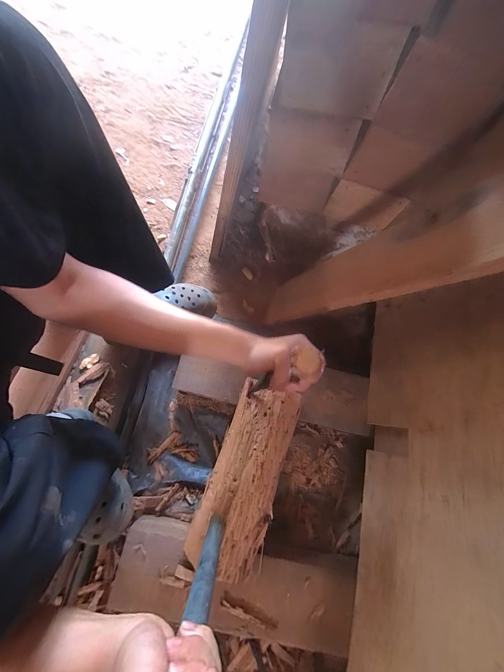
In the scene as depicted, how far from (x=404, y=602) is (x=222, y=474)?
0.289 meters

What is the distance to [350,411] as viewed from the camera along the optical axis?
20.52 inches

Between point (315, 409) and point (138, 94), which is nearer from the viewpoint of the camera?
point (315, 409)

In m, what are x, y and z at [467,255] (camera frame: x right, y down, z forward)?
(0.204, -0.076, 0.246)

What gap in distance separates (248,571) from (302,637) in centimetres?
13.5

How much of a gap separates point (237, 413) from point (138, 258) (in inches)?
12.22

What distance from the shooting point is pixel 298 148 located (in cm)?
46.1

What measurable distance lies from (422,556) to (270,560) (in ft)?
0.827

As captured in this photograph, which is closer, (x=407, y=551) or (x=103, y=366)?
(x=407, y=551)

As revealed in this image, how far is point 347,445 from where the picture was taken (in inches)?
22.06

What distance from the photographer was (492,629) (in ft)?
0.802

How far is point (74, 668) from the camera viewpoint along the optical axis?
17.8 cm

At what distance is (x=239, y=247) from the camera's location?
72.2 centimetres

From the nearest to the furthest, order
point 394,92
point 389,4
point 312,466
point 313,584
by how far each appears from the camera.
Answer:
point 389,4
point 394,92
point 313,584
point 312,466

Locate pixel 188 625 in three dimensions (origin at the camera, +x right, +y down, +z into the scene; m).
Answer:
(-0.050, 0.228, 0.205)

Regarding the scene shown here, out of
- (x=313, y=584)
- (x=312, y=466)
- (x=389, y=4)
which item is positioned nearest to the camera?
(x=389, y=4)

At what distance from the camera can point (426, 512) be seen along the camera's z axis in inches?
13.42

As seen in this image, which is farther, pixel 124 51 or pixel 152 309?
pixel 124 51

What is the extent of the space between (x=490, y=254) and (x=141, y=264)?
17.28 inches

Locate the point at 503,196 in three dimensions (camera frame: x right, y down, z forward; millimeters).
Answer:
(238, -132, 247)

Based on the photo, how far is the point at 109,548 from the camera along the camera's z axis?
0.482m

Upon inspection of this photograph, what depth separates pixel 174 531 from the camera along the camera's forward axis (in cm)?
47.0

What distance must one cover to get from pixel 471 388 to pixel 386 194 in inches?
15.57
